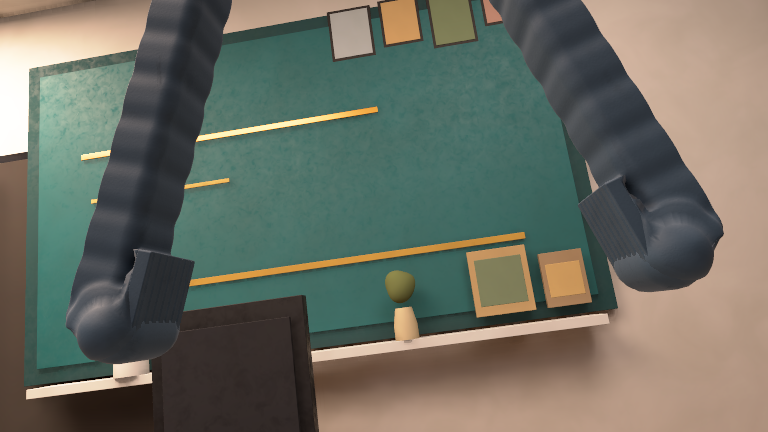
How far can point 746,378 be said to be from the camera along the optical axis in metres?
2.126

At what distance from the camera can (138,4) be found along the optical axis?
2.783m

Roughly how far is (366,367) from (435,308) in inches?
16.12

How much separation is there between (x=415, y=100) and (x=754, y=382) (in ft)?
6.189

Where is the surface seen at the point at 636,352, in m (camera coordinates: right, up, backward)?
(1.079, -0.583, -2.188)

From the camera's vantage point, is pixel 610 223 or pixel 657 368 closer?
pixel 610 223

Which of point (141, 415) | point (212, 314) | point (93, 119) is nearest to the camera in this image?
point (212, 314)

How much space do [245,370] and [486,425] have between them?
117.7cm

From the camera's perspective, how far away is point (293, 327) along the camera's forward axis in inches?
60.02

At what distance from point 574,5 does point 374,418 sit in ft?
7.408

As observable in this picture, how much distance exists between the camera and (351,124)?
8.048 feet

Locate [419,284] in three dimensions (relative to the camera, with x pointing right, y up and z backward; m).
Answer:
(0.157, -0.304, -2.271)

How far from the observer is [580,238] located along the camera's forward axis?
7.353 feet

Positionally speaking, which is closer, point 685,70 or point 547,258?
point 547,258

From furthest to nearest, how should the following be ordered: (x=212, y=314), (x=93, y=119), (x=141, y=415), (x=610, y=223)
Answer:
(x=93, y=119), (x=141, y=415), (x=212, y=314), (x=610, y=223)

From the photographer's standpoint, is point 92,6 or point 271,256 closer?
point 271,256

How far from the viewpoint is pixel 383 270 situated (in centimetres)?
229.9

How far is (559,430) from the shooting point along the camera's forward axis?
2158 mm

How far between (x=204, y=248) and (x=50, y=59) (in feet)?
4.703

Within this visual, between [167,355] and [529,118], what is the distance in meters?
1.790

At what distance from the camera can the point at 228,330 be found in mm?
1527

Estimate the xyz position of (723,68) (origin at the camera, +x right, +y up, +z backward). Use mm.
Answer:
(1587, 689, -2393)

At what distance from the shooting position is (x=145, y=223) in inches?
8.33
